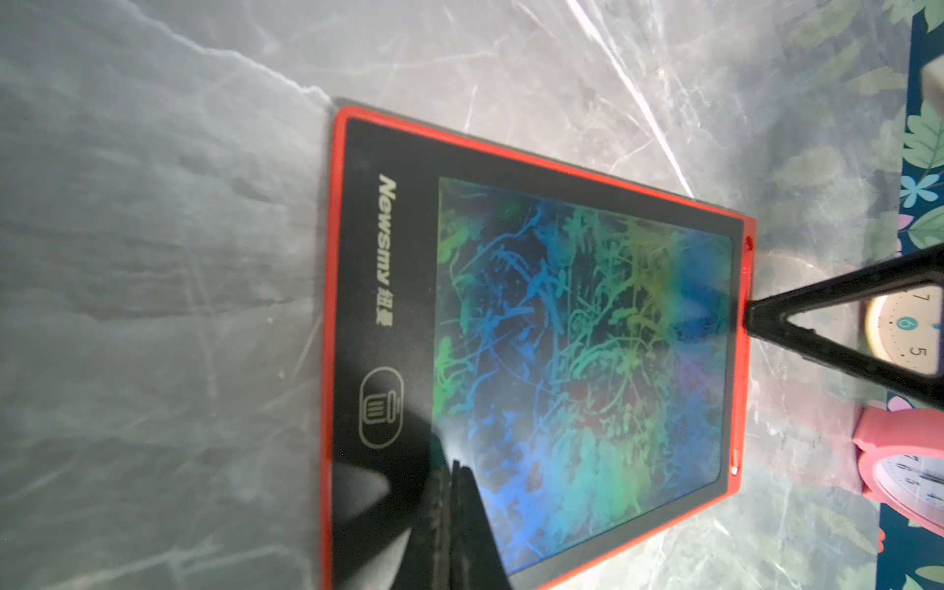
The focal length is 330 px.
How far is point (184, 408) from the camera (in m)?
0.071
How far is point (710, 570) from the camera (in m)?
0.174
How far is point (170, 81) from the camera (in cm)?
6.7
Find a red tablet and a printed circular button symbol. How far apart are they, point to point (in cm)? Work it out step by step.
Red tablet: pixel (536, 300), depth ≈ 10.9 cm
Printed circular button symbol: pixel (381, 386), depth ≈ 8.7 cm
Difference in the image plane ≈ 5.0 cm
Depth difference = 10.9 - 8.7 = 2.2 cm
Distance = sqrt(difference in the image plane^2 + depth difference^2) = sqrt(5.0^2 + 2.2^2) = 5.5 cm
